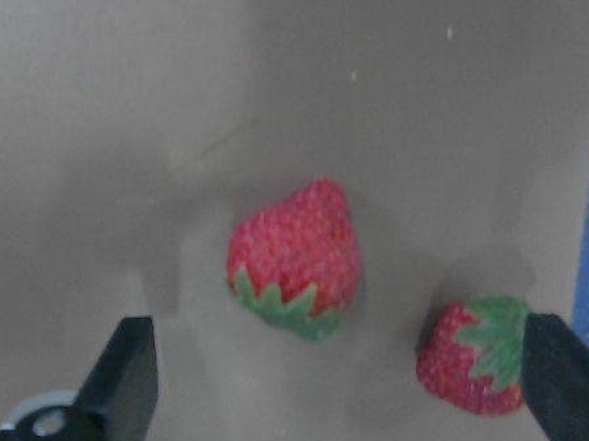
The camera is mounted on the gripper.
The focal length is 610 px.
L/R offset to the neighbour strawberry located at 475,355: 36 mm right.
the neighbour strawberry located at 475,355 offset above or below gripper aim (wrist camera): 7 mm down.
